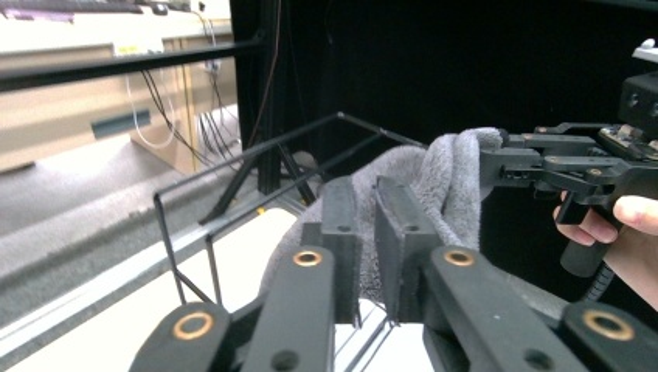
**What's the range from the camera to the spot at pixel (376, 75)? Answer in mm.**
approx. 1231 millimeters

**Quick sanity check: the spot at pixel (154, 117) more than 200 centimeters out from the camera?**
no

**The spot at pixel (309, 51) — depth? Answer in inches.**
approx. 53.5 inches

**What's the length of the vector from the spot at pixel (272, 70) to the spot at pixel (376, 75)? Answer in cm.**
approx. 38.7 centimeters

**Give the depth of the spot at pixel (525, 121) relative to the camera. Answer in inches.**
approx. 39.2 inches

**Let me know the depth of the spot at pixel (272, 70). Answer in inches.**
approx. 49.6 inches

